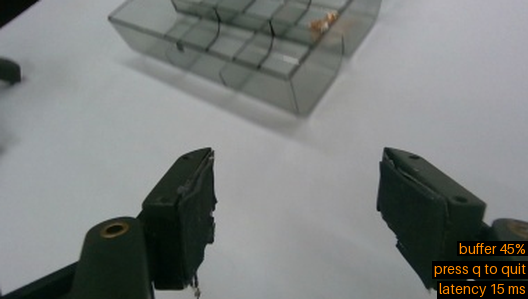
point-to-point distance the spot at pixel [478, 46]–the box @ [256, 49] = 15.9 centimeters
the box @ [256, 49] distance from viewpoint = 24.9 centimeters
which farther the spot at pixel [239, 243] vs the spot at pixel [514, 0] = the spot at pixel [514, 0]
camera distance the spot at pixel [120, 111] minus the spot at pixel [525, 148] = 9.9 centimeters
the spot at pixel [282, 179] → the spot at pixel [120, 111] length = 15.8 centimeters
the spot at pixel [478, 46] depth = 19.8 centimeters
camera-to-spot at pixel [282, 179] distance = 18.3 centimeters
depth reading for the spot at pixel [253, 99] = 22.4 centimeters
